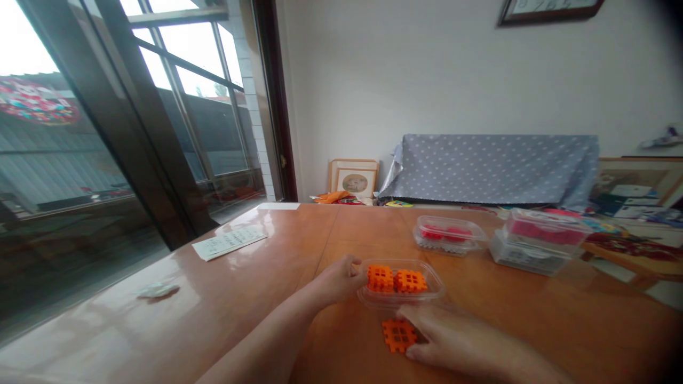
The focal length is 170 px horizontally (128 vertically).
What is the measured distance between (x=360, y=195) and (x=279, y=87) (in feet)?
4.12

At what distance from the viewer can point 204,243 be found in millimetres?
559

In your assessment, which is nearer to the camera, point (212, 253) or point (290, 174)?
point (212, 253)

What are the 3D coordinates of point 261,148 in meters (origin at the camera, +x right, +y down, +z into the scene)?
(-0.707, -0.559, 1.467)

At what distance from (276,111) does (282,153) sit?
395 mm

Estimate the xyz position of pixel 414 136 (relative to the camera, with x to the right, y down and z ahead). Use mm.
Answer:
(525, -593, 1253)

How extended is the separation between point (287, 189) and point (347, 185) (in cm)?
59.1

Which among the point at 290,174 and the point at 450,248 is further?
the point at 290,174

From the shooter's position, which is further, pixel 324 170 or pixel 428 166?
pixel 324 170

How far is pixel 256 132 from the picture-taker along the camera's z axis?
4.562 feet

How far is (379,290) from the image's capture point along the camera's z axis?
365 mm

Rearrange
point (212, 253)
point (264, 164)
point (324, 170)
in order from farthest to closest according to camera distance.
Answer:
point (324, 170) > point (264, 164) > point (212, 253)

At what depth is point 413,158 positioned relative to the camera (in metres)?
1.33

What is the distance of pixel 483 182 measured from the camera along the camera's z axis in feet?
4.61

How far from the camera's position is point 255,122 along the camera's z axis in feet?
4.45

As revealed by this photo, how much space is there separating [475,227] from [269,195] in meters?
1.69

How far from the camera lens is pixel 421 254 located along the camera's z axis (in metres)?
0.52

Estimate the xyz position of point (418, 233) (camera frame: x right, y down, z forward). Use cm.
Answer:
(23.0, 14.8, 52.0)

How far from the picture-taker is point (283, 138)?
135.6 centimetres

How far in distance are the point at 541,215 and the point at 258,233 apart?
839 millimetres

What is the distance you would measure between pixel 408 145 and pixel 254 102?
4.057 ft

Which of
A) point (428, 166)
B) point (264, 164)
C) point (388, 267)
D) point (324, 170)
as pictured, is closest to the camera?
point (388, 267)

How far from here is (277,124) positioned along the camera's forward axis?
4.294ft
